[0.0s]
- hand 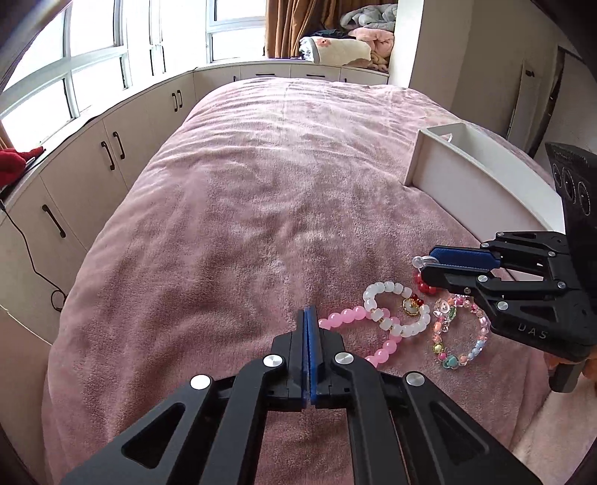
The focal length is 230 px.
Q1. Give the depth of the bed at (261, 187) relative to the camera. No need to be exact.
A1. 26 cm.

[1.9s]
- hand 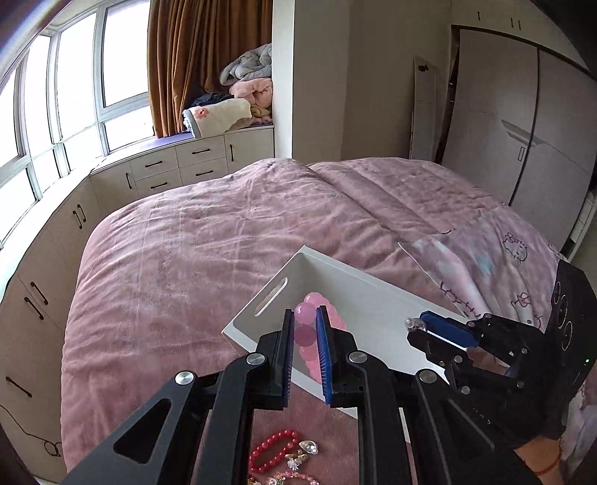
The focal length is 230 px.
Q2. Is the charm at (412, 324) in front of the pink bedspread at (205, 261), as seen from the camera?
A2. yes

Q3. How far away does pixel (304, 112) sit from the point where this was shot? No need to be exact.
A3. 122 cm.

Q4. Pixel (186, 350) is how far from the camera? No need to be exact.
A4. Around 32 cm.

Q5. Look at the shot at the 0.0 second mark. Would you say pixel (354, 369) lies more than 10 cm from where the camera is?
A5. no

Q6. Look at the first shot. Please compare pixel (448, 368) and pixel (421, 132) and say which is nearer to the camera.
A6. It's pixel (448, 368).

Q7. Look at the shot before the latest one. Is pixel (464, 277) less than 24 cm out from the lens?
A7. yes

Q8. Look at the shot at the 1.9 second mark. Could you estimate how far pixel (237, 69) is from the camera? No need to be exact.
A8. The camera is 126 cm from pixel (237, 69).

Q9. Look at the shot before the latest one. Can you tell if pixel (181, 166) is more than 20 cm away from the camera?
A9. yes

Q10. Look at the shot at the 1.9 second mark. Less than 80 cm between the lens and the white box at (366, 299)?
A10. yes

